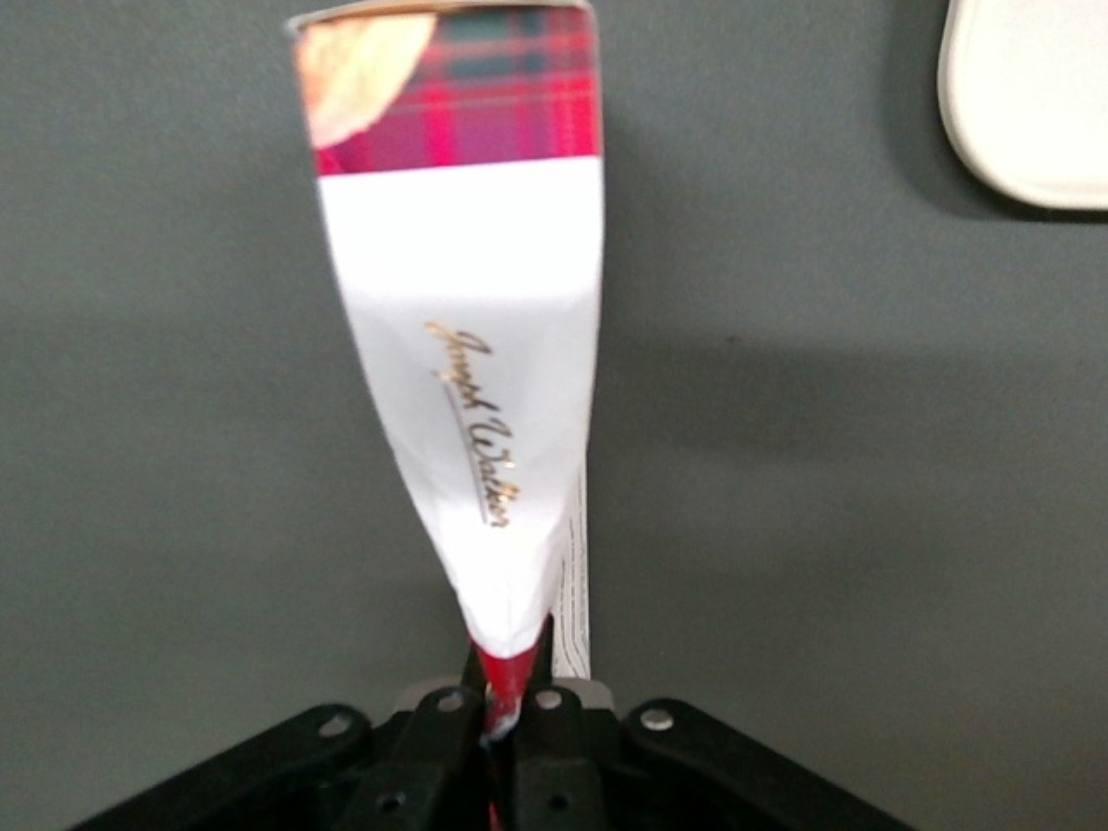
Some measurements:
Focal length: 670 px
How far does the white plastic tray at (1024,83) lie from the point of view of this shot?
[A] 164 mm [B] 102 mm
[A]
